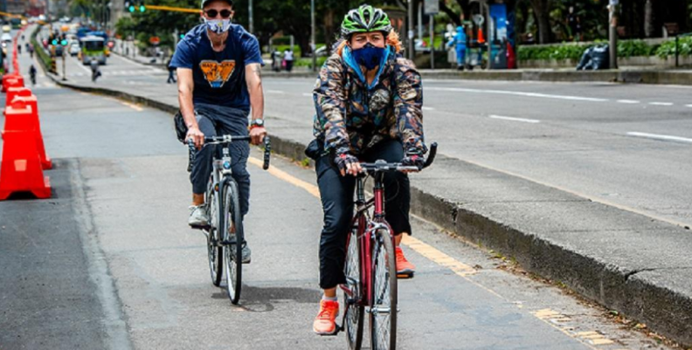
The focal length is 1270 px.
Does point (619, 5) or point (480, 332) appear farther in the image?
point (619, 5)

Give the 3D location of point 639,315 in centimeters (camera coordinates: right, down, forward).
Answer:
(142, 68, 617)

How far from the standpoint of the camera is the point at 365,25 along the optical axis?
18.6ft

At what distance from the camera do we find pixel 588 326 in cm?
625

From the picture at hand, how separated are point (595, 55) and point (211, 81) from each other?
27837 mm

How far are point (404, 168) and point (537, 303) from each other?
181cm

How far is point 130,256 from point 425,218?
8.17ft

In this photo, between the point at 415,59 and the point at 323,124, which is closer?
the point at 323,124

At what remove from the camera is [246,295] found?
7.27 meters

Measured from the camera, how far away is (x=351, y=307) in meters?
5.71

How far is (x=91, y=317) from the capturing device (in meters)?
6.66

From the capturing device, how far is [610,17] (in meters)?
30.3

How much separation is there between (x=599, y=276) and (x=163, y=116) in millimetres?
18966

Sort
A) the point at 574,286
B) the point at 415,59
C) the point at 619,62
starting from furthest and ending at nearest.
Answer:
the point at 415,59 > the point at 619,62 > the point at 574,286

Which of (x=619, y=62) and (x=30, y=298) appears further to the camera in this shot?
(x=619, y=62)

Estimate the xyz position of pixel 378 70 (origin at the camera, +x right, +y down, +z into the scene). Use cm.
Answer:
(15, -47, 574)

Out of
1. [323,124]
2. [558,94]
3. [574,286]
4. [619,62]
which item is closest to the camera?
[323,124]

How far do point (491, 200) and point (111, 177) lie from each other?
5.59 meters

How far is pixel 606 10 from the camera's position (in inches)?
2527

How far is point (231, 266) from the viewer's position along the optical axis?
7.20m

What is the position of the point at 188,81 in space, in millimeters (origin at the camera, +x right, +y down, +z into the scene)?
(-936, -555, 7543)

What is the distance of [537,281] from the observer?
742 centimetres

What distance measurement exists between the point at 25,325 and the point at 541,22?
49056 mm
